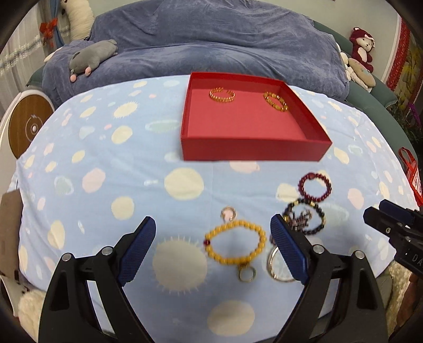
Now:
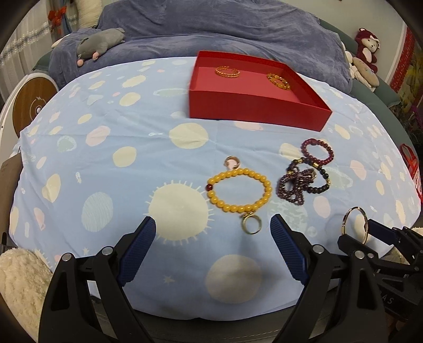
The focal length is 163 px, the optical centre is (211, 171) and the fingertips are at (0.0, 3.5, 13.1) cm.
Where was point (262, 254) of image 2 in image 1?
[256, 298]
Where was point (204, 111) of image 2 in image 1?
[198, 154]
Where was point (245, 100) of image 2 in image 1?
[240, 143]
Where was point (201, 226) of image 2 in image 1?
[201, 277]
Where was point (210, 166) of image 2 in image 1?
[207, 219]
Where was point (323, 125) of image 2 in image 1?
[322, 155]
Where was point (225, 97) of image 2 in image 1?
[220, 142]
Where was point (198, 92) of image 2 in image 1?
[191, 139]
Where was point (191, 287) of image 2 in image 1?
[195, 326]
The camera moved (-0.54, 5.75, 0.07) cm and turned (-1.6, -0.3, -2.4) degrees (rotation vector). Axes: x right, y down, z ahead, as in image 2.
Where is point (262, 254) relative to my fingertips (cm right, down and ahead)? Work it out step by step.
Same point in image 1: (256, 298)
Lens distortion: too large to triangulate
Estimated depth ~ 13.5 cm
Right of the camera ~ 4.8 cm
Down from the camera ~ 7.9 cm
From the fingertips = (right, down, depth) - fingertips = (4.8, 7.9, 13.5) - (0.0, 3.5, 13.1) = (4.8, 4.4, 0.4) cm
Between the fingers? no
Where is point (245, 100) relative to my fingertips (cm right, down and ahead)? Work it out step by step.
Same point in image 1: (240, 143)
Lens distortion: too large to triangulate
Estimated depth ~ 20.7 cm
Right of the camera ~ 4.7 cm
Down from the camera ~ -9.8 cm
From the fingertips = (right, down, depth) - fingertips = (4.7, -9.8, 20.7) - (0.0, 3.5, 13.1) = (4.7, -13.3, 7.6) cm
Between the fingers? no
